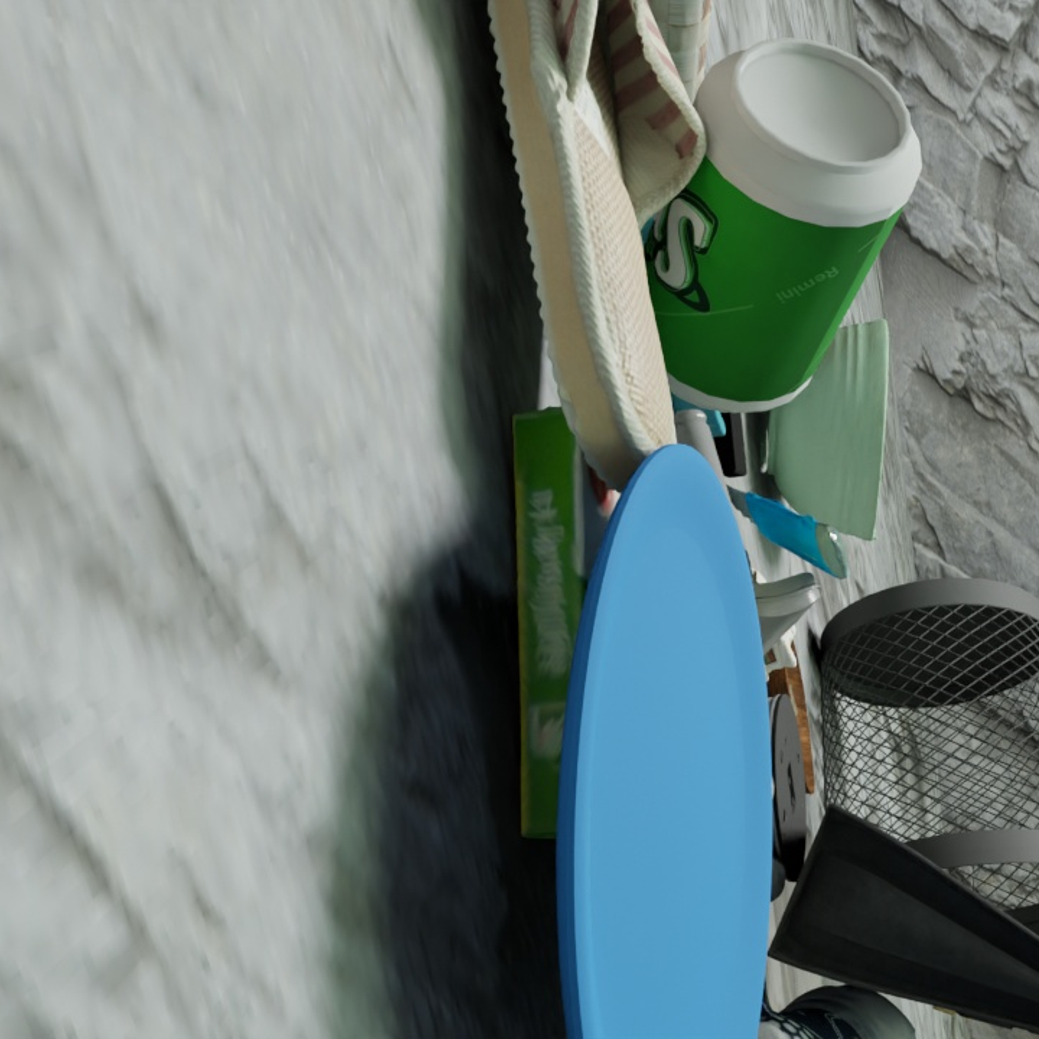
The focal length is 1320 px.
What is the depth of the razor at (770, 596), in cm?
60.3
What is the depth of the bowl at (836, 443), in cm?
90.0
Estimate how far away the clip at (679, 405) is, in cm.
64.2
